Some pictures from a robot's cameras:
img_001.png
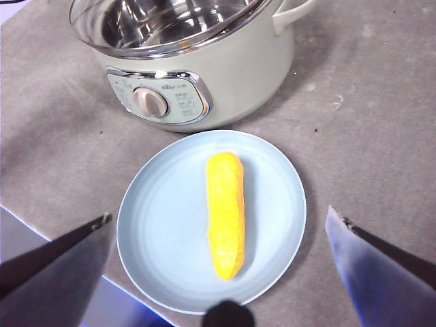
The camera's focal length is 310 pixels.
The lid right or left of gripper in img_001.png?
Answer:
left
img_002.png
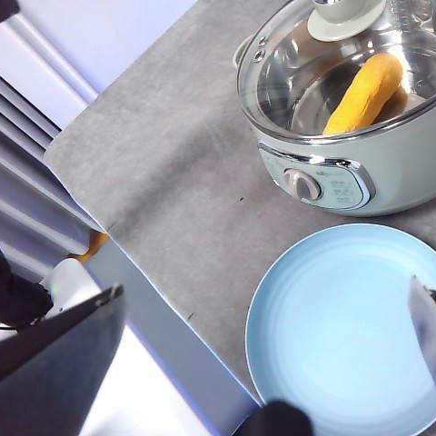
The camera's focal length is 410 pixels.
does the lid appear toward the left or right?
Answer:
right
